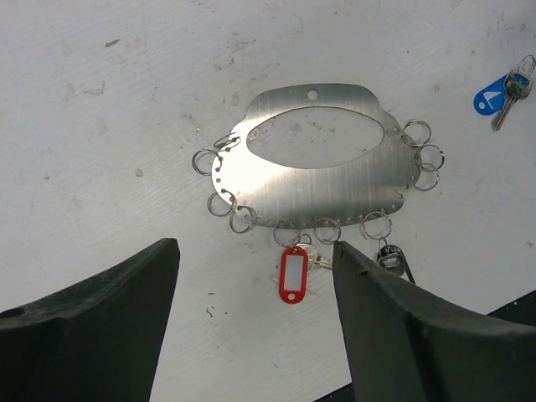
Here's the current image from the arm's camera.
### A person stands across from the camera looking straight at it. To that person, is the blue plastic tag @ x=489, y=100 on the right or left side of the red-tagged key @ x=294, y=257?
left

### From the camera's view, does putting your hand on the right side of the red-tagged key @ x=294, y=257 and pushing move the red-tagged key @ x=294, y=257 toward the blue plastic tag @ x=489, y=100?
no

